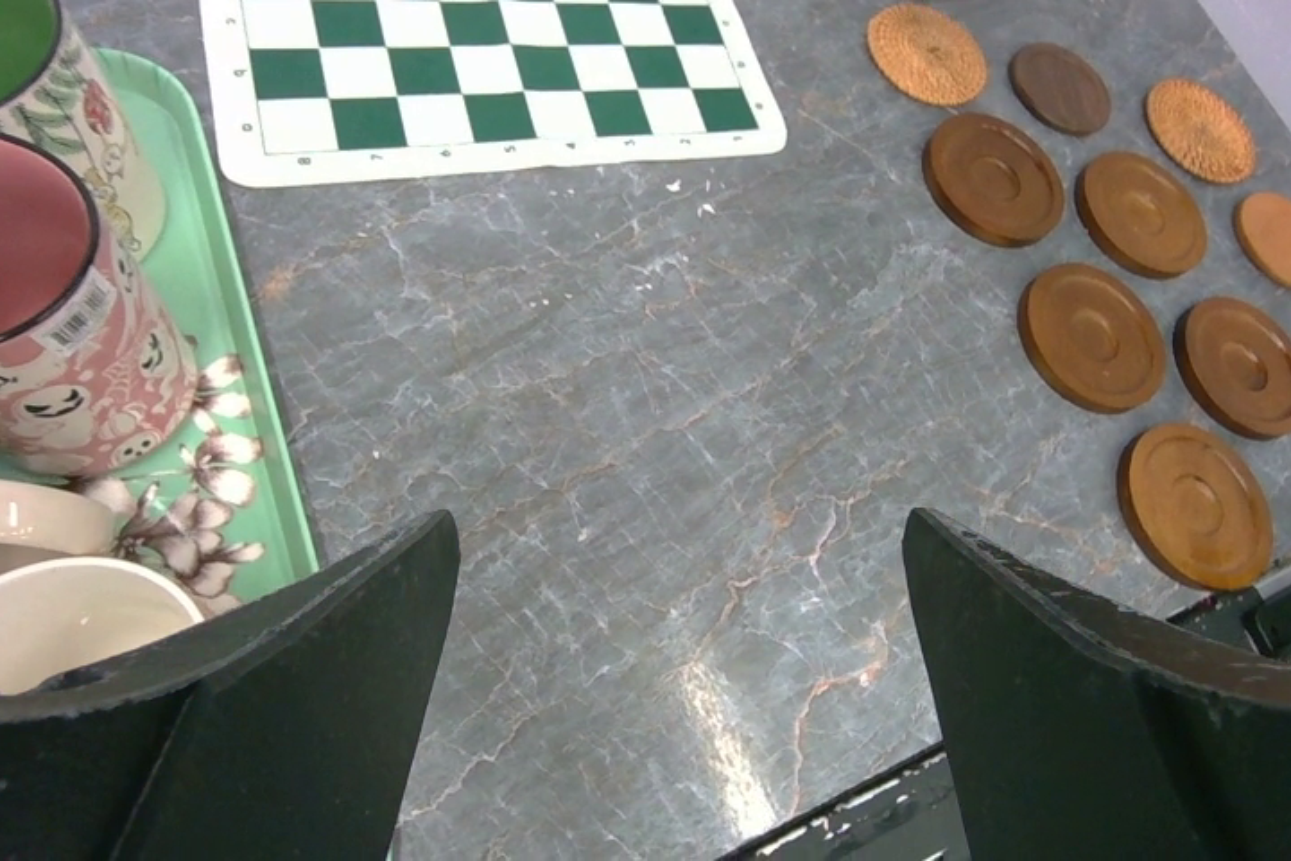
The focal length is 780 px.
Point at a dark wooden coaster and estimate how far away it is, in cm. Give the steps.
Pixel: (992, 174)
Endpoints: (934, 131), (1051, 229)
Apparent size = √((1051 − 934)² + (229 − 131)²) = 153 px
Real size ≈ 10.7 cm
Depth = focal length × real size / apparent size = 780 × 10.7 / 153 = 54.5 cm
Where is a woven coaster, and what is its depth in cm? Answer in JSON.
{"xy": [927, 54], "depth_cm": 58.4}
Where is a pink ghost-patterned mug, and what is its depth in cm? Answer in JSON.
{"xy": [58, 366], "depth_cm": 25.7}
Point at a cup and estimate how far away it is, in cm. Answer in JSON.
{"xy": [36, 97], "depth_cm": 27.8}
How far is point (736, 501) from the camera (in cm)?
41.4
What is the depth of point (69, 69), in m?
0.290
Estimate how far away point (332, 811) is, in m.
0.096
